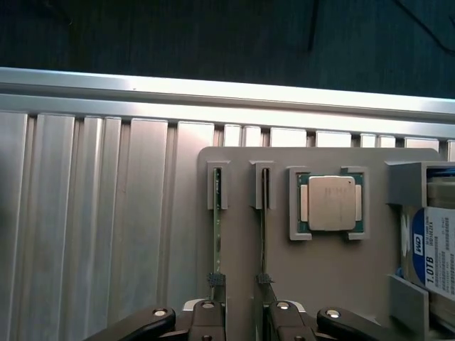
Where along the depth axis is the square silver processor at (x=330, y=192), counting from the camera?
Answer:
0.220 metres
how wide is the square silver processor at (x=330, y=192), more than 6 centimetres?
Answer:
No
